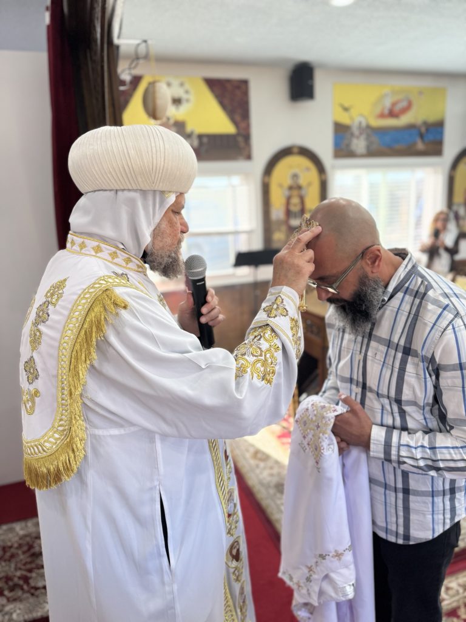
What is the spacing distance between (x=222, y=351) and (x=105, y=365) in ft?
0.94

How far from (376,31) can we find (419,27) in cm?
42

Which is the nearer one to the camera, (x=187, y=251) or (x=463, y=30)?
(x=463, y=30)

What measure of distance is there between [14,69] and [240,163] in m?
3.59

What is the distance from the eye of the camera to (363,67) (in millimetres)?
6383

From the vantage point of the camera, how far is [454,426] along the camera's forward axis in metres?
1.35

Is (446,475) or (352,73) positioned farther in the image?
(352,73)

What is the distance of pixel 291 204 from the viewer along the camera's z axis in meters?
6.51

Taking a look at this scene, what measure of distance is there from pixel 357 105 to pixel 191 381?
6.65 metres

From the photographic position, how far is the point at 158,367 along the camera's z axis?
3.63 ft

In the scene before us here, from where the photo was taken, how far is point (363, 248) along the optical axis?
1.45m

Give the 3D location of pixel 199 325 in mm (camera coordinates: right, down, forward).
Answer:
(-112, 50, 1572)

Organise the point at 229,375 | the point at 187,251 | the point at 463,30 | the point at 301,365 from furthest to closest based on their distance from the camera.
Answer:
the point at 187,251
the point at 463,30
the point at 301,365
the point at 229,375

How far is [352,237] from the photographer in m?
1.44

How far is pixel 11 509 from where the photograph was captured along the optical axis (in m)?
3.08

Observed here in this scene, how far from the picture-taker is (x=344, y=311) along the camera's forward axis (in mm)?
1564

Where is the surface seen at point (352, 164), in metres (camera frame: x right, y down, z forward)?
(1.74, -2.14, 6.79)

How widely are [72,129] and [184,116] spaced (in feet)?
11.4

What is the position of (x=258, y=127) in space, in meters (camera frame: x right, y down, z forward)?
(0.34, -2.42, 6.15)

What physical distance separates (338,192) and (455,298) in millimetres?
5944

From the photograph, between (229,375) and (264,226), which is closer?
(229,375)

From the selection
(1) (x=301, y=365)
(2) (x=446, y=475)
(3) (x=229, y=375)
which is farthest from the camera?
(1) (x=301, y=365)

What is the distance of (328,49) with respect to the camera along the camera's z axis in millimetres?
5410
